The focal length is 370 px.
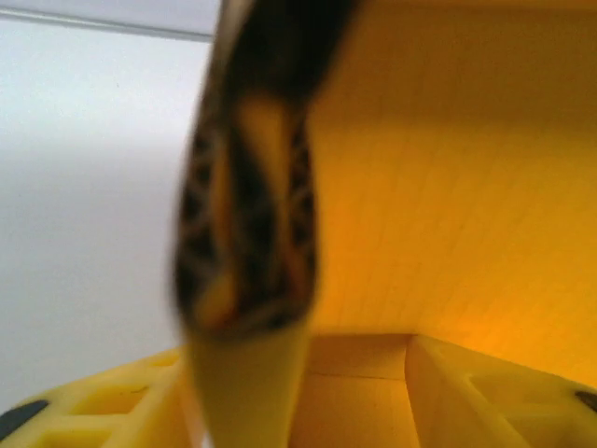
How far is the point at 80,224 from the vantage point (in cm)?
22.0

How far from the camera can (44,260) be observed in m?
0.198

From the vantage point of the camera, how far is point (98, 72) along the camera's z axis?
1.009 ft

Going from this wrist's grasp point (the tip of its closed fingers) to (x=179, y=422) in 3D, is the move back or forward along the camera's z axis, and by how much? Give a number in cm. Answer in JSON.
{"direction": "back", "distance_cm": 2.0}

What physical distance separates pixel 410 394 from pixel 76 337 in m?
0.169

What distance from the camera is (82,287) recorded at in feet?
0.652

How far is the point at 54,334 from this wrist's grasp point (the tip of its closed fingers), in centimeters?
15.0

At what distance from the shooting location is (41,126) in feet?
0.815

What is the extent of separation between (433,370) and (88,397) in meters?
0.067

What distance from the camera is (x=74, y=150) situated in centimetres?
24.9

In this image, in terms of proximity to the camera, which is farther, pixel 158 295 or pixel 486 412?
pixel 158 295

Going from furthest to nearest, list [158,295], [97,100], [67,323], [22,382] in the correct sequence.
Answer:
[97,100]
[158,295]
[67,323]
[22,382]

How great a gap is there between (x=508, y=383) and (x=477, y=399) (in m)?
0.013

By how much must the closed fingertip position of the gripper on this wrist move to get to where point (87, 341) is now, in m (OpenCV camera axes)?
(-0.108, 0.025, 0.091)

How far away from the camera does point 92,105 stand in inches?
11.10

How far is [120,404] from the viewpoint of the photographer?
2.89 inches

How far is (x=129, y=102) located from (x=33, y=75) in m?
0.067

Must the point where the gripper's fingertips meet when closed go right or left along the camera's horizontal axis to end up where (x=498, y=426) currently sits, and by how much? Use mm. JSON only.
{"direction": "right", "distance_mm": 28}

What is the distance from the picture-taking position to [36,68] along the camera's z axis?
0.278m

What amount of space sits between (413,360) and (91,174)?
23.9 cm

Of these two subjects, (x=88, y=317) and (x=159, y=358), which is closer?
(x=159, y=358)

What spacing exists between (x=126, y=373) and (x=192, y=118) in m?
0.291

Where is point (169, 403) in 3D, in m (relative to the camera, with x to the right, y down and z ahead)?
(-0.024, 0.034, 0.068)

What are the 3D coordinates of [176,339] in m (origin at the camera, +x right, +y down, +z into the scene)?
(-0.067, 0.065, 0.206)

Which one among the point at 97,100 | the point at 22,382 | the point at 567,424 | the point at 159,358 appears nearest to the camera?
the point at 567,424

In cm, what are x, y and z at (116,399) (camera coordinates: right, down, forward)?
(-3.6, 3.5, 7.3)

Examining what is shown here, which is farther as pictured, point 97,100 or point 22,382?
point 97,100
